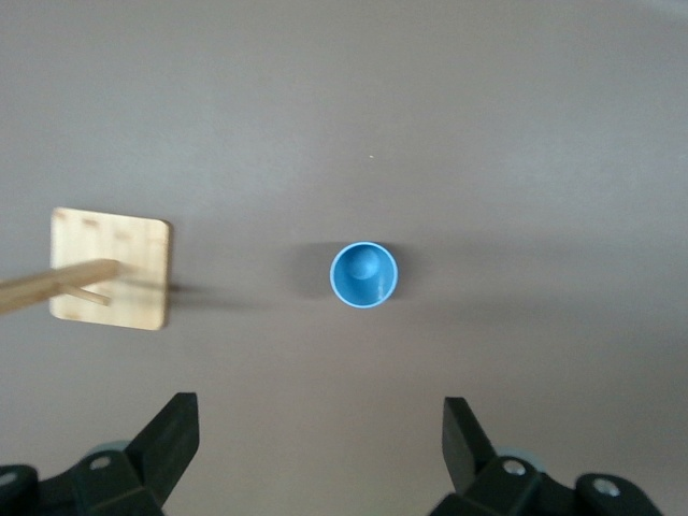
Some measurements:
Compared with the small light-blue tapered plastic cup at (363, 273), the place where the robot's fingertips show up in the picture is lower.
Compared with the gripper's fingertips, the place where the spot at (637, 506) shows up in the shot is lower.
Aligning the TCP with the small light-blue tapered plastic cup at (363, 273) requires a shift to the right.
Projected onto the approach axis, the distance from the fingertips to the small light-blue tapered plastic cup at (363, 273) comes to 17 in.
